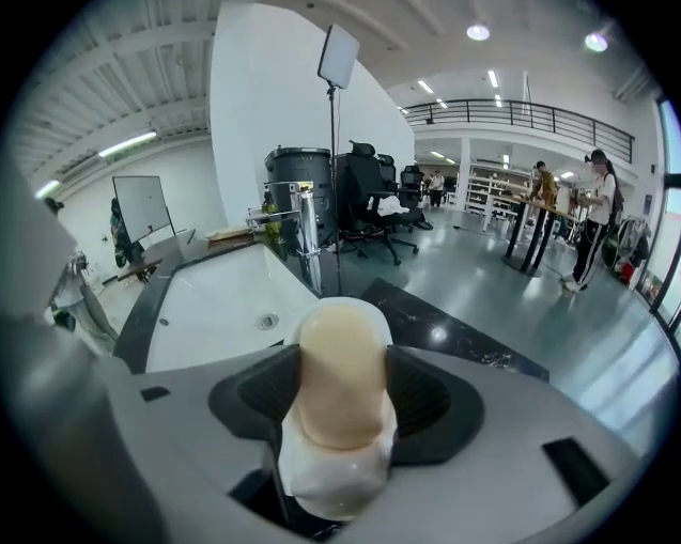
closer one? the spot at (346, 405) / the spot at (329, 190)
The spot at (346, 405)

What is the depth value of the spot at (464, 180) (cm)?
About 378.8 cm

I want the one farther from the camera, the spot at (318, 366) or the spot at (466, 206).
The spot at (466, 206)

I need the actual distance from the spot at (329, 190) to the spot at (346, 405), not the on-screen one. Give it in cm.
About 163.4 cm

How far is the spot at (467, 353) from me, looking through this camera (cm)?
About 15.1 cm

